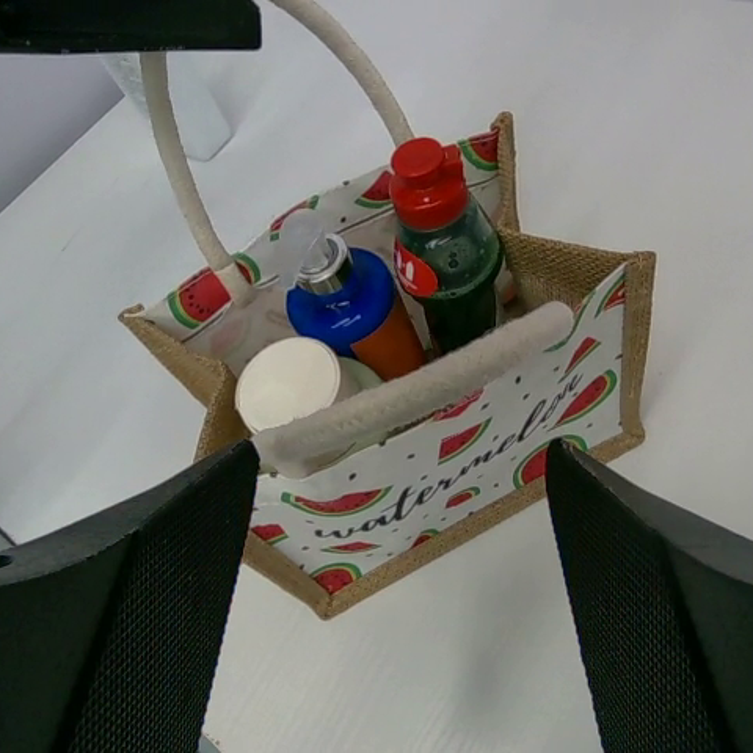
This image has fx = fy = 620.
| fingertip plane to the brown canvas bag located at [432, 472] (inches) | 2.3 |
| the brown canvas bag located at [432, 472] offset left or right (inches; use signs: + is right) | 0.5 |
